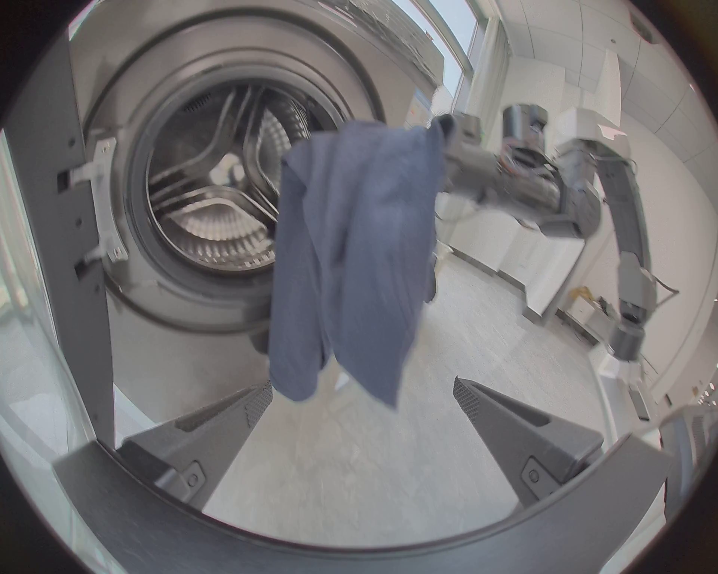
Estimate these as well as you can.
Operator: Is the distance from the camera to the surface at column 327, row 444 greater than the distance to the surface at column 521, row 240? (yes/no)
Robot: no
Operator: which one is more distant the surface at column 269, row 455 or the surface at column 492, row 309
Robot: The surface at column 492, row 309 is further.
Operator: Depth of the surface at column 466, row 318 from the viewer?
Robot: That's 105.1 cm.
